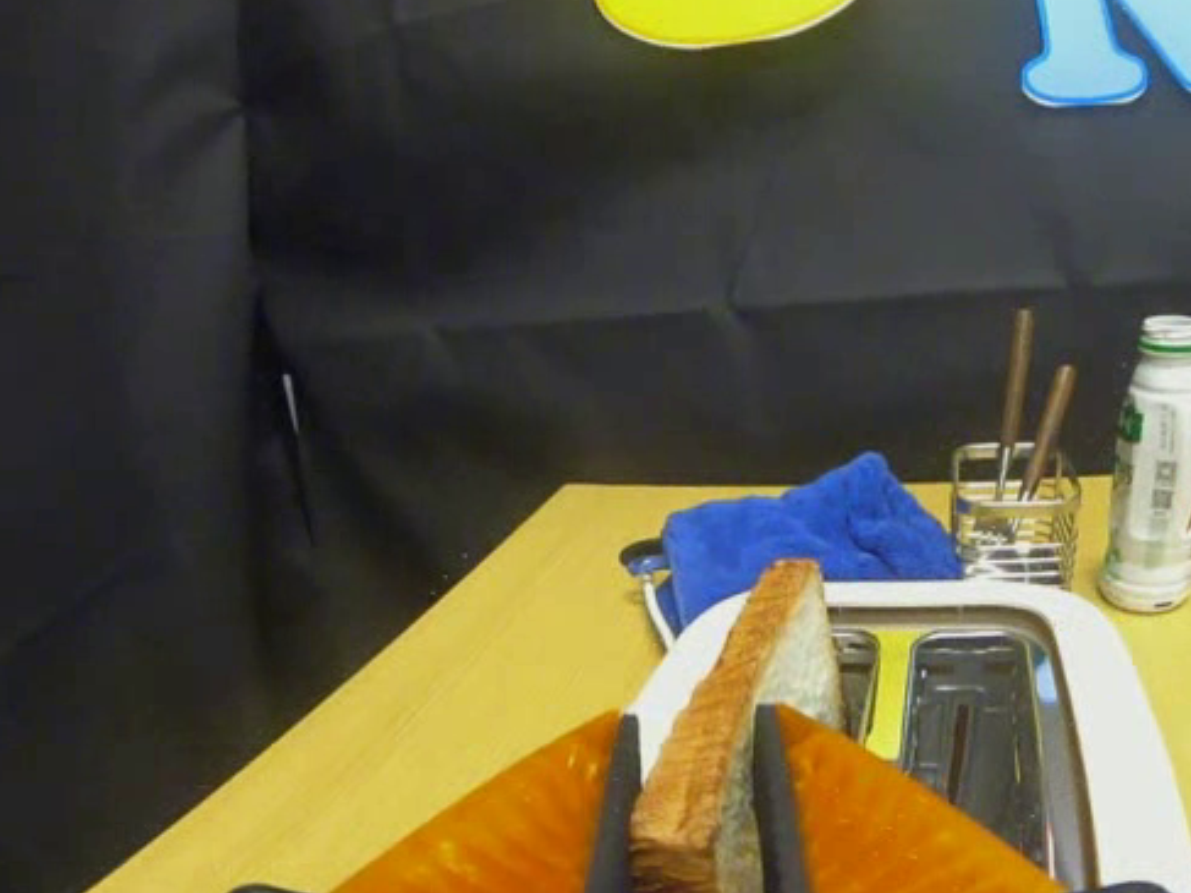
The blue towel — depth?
~19 inches
